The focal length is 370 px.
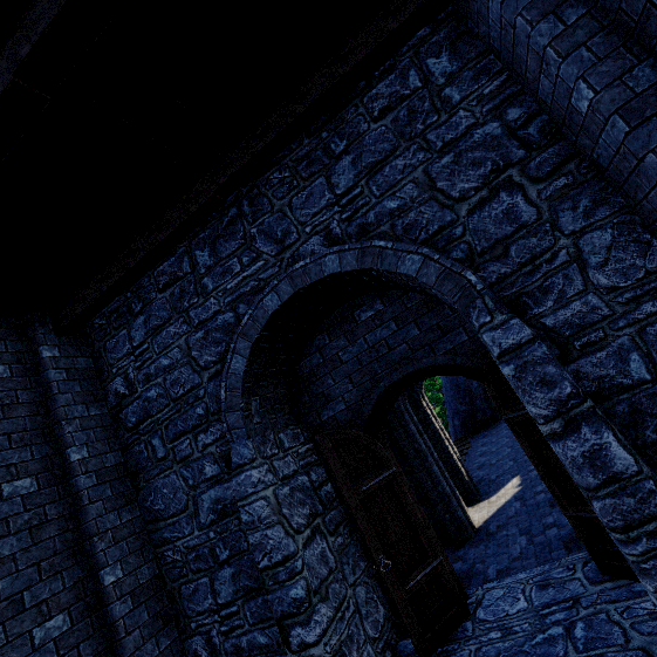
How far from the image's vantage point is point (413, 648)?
4.49 m

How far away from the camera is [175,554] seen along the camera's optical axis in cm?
480

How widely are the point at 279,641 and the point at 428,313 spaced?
4.15 meters

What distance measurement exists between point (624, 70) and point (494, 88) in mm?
1236

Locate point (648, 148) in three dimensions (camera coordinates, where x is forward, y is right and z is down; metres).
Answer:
(2.56, 2.17, -1.23)

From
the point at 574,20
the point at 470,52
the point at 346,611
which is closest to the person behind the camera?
the point at 574,20

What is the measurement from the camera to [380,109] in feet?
13.4

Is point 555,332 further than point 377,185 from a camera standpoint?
No

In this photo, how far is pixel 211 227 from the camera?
16.2 ft

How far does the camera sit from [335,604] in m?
4.15

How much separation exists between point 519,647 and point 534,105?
515cm

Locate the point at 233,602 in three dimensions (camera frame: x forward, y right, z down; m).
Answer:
(4.40, -1.10, 3.18)

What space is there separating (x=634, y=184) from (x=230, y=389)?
431 cm

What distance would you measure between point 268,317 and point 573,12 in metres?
3.74

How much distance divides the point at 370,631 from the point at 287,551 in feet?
4.97

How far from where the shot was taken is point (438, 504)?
6.62 m

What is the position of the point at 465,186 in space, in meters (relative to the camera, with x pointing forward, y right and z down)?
(3.68, 1.35, -1.40)

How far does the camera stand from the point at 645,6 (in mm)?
2375

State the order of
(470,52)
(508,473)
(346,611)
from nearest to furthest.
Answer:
(470,52)
(346,611)
(508,473)

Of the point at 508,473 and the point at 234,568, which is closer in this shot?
the point at 234,568

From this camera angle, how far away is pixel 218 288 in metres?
4.82

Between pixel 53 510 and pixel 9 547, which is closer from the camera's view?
pixel 9 547

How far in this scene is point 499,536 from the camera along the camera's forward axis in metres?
6.13
